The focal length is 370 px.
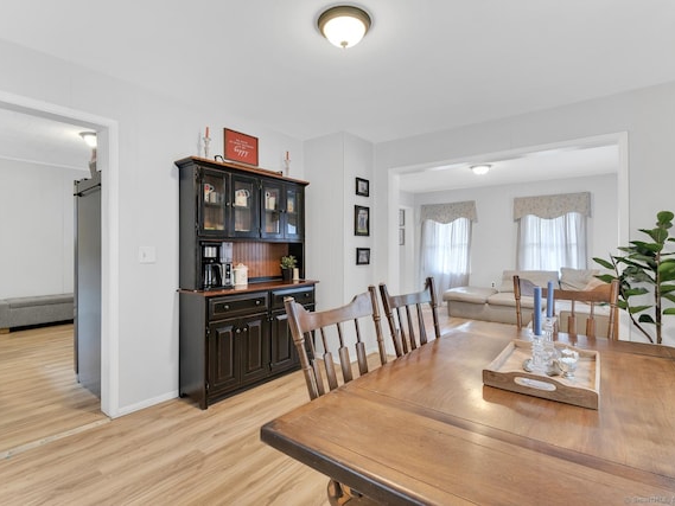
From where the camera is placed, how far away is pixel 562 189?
6642 mm

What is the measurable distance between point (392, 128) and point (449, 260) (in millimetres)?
4770

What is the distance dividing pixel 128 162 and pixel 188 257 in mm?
822

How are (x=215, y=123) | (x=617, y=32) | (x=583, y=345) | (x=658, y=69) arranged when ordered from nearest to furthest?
(x=583, y=345) → (x=617, y=32) → (x=658, y=69) → (x=215, y=123)

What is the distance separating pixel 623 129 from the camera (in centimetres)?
295

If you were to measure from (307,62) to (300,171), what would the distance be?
1777 mm

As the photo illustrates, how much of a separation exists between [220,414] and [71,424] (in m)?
0.99

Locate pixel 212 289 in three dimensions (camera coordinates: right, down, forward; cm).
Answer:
(-102, 30, 302)

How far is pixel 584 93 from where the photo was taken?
2.95 meters

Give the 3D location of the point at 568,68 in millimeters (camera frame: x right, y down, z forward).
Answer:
(1578, -1265, 2566)

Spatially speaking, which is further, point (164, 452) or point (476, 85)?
point (476, 85)

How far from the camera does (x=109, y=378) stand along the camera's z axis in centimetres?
263

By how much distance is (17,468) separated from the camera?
2006 millimetres

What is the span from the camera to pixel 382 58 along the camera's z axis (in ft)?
7.92

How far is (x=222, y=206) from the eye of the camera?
3093mm

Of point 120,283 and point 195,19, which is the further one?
point 120,283

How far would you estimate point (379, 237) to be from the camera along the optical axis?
4257 mm

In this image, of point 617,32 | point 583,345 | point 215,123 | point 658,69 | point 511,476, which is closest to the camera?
point 511,476

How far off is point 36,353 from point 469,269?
23.2 feet

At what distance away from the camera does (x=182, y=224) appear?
302 centimetres

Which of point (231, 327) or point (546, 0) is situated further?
point (231, 327)

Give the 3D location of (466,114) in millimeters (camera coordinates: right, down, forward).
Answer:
(1172, -1263, 3393)

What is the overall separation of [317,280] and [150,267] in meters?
1.67
